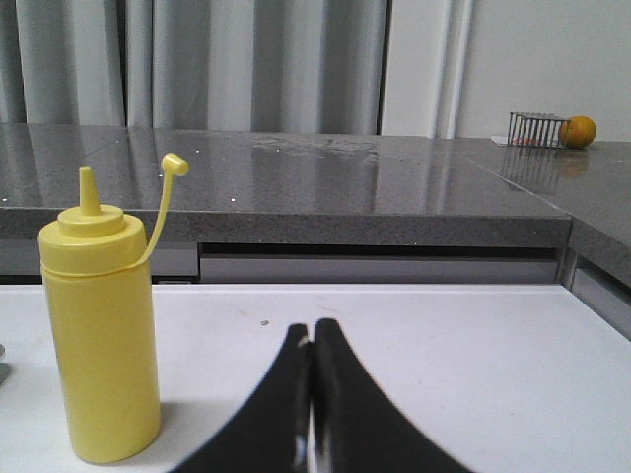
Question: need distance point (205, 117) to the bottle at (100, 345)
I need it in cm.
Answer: 93.0cm

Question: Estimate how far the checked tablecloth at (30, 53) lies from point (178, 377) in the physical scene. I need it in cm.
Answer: I can't answer that: there isn't a checked tablecloth in the photo.

